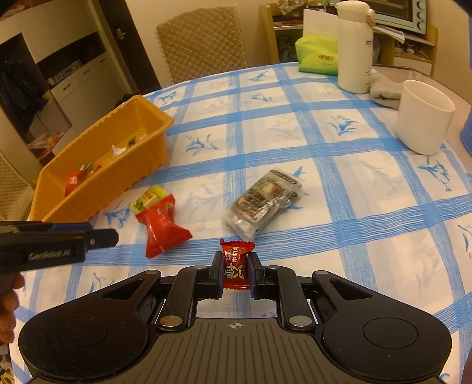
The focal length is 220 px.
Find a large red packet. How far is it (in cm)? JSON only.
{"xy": [162, 229], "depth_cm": 20.8}
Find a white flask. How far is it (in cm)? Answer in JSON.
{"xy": [355, 47], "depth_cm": 26.9}
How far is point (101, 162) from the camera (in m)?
0.37
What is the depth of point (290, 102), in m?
0.35
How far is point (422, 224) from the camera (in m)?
0.17
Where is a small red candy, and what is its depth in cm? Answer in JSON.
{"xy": [237, 264], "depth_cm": 13.7}
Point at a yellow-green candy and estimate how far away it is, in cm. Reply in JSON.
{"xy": [149, 199], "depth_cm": 26.2}
